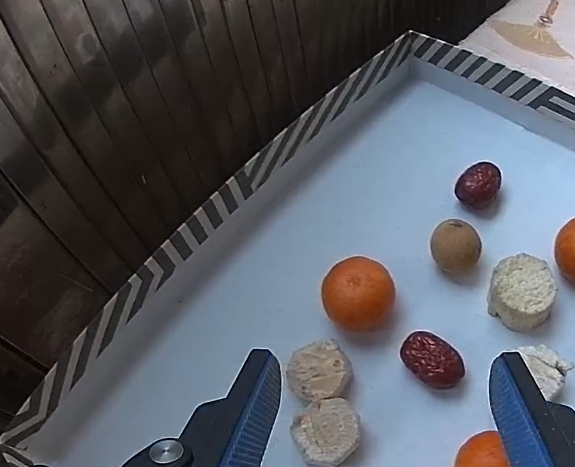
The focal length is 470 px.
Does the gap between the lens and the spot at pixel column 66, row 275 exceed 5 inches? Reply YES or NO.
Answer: YES.
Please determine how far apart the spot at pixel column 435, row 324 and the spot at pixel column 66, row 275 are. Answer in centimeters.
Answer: 23.0
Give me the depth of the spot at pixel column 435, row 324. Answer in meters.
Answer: 0.203
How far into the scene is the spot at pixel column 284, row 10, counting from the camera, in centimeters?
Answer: 33.8
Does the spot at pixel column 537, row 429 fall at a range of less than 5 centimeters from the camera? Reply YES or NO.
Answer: NO.
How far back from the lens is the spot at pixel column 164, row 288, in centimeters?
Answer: 22.4
